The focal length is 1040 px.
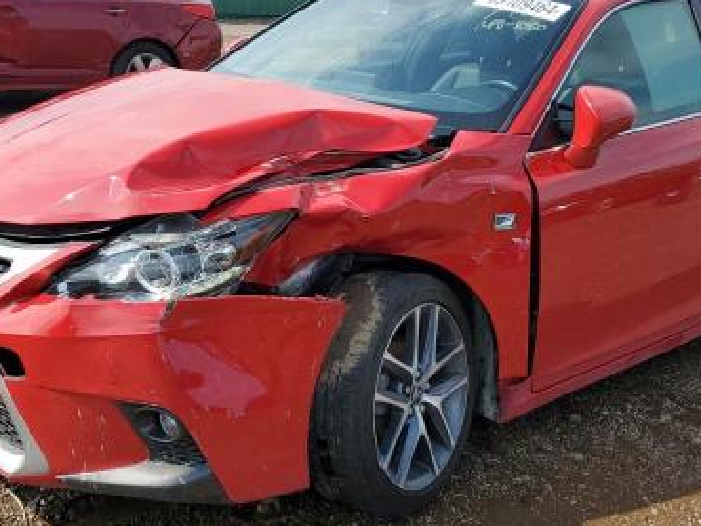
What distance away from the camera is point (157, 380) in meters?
2.51

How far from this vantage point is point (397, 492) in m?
3.04

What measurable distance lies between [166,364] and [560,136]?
158cm

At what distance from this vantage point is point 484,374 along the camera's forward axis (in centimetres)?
335

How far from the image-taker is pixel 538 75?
11.3 feet

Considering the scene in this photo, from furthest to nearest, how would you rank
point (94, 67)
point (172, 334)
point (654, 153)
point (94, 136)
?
point (94, 67) → point (654, 153) → point (94, 136) → point (172, 334)

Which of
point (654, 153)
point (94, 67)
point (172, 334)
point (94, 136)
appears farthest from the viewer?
point (94, 67)

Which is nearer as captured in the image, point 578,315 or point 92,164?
point 92,164

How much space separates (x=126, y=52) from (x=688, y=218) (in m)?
7.39

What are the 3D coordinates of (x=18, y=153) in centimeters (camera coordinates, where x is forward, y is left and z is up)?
(308, 99, 33)

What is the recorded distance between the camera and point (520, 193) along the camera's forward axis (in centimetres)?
321

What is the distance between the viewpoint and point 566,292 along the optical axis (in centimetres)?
345

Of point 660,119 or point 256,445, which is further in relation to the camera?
point 660,119

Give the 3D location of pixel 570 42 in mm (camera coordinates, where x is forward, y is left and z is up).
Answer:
(3530, -750, 750)

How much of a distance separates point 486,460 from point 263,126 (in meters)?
1.43

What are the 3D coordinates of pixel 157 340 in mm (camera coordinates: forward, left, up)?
(2492, 461, -183)

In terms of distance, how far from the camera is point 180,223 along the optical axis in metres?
2.64

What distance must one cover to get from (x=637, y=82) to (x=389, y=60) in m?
0.90

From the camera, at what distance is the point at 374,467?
292 centimetres

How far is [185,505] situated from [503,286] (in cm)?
118

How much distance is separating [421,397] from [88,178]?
1.17 m

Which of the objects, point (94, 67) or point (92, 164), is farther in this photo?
point (94, 67)

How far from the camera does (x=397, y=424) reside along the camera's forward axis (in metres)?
3.09
